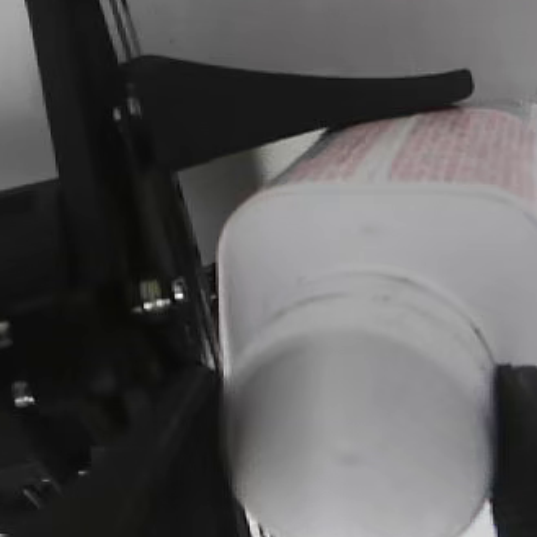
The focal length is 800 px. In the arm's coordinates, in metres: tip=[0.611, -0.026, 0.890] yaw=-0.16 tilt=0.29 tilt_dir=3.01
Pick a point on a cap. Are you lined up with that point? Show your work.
Cap: pixel (358, 444)
Going straight down, the gripper lands at: (361, 427)
Error right in the picture ≈ 0.004 m
Error up in the picture ≈ 0.007 m, ignoring height (the point only appears below the landing spot because of the viewpoint)
Picture right, in the arm's axes = (cos(yaw), sin(yaw)) = (cos(-0.16), sin(-0.16)) = (0.987, -0.159)
Picture up, in the arm's axes = (-sin(yaw), cos(yaw)) = (0.159, 0.987)
Move = error right × picture right + error up × picture up = 0.004 × (0.987, -0.159) + 0.007 × (0.159, 0.987) = (0.005, 0.006) m
New position = tip + move = (0.611, -0.026) + (0.005, 0.006) = (0.616, -0.020) m
Length of the move = √(0.005² + 0.006²) = 0.008 m
Lined up (within 0.02 m)? 0.008 < 0.02, so yes
